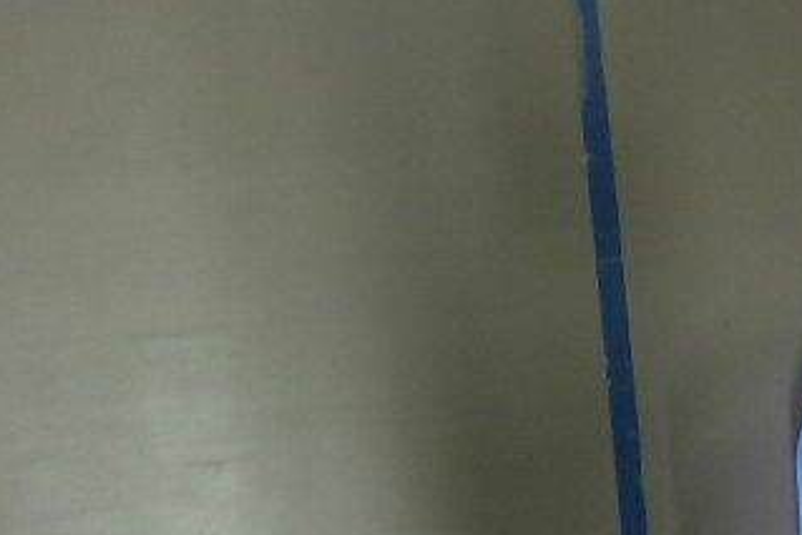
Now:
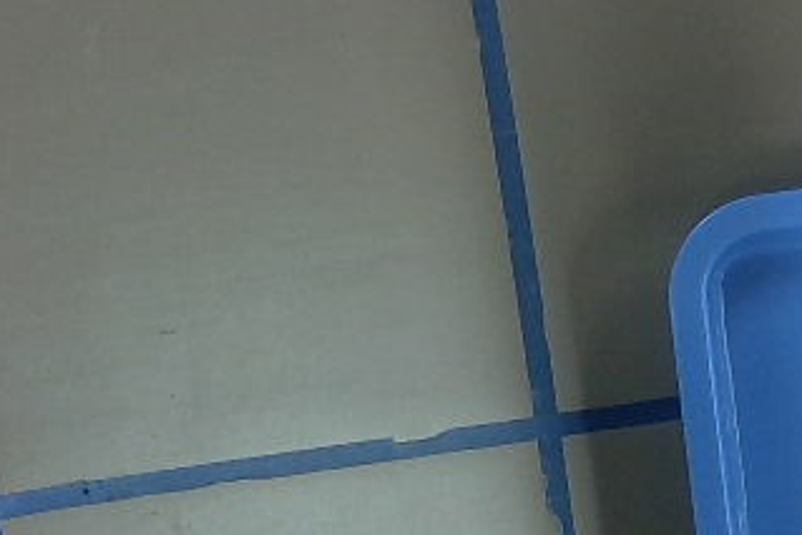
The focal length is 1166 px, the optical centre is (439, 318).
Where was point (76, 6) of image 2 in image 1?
[126, 86]
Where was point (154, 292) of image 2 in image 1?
[200, 419]
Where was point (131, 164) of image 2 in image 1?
[181, 272]
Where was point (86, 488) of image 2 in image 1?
out of view
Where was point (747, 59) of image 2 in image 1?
out of view
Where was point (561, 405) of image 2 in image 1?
out of view
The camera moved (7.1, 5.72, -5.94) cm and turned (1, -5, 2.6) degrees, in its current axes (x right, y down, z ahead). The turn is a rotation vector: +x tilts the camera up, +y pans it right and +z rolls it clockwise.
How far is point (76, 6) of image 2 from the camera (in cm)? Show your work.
Same point in image 1: (126, 86)
Lens distortion: small
Without the rotation = (126, 86) rotated by (-1, 5, -2.6) degrees = (224, 123)
Shift in x = 224 − 76 = 148 px
Pixels from centre = 224 − 439 = -215 px
Depth = (focal length × move right − pixels from centre × move ahead) / shift = (1166 × 7.1 − (-215) × (-5.94)) / 148 = (8278.6 − 1277.1) / 148 = 7001.5 / 148 = 47.3 cm
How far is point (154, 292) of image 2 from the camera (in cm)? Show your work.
Same point in image 1: (200, 419)
Lens distortion: small
Without the rotation = (200, 419) rotated by (-1, 5, -2.6) degrees = (309, 446)
Shift in x = 309 − 154 = 155 px
Pixels from centre = 309 − 439 = -130 px
Depth = (focal length × move right − pixels from centre × move ahead) / shift = (1166 × 7.1 − (-130) × (-5.94)) / 155 = (8278.6 − 772.2) / 155 = 7506.4 / 155 = 48.4 cm
